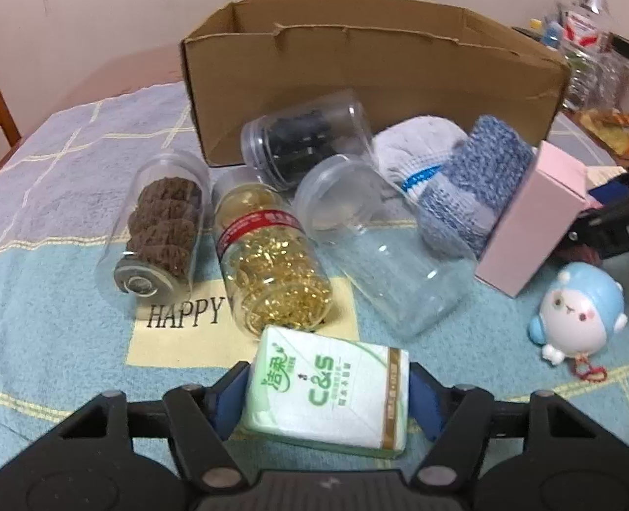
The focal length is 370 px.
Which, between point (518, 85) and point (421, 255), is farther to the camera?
point (518, 85)

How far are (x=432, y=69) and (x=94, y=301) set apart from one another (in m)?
0.261

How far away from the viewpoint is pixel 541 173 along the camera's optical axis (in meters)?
0.135

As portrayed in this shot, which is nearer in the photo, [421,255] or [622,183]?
[421,255]

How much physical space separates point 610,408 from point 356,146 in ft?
0.680

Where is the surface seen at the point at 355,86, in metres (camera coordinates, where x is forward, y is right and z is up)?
(0.228, 0.027, 0.114)

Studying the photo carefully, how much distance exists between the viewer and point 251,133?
21.9 centimetres

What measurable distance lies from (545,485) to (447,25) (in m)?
0.477

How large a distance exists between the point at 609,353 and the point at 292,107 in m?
0.247

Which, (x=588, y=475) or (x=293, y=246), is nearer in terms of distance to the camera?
(x=588, y=475)

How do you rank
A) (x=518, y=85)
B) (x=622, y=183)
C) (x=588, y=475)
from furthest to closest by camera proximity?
(x=518, y=85), (x=622, y=183), (x=588, y=475)

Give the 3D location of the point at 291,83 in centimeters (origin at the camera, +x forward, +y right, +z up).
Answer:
(22.5, -1.6, 11.5)

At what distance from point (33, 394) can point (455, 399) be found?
8.02 inches

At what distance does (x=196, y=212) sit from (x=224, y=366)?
0.088 metres

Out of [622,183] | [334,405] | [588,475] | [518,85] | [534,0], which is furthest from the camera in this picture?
[534,0]

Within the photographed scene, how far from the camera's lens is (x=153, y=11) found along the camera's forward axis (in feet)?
3.236

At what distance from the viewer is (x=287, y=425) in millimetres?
120

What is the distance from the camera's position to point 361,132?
206 millimetres

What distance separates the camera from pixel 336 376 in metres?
0.133

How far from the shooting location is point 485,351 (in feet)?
0.537

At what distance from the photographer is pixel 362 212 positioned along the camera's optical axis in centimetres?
18.2

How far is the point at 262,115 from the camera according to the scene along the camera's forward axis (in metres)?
0.243

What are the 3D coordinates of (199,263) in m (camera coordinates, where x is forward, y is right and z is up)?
(0.207, -0.067, -0.004)
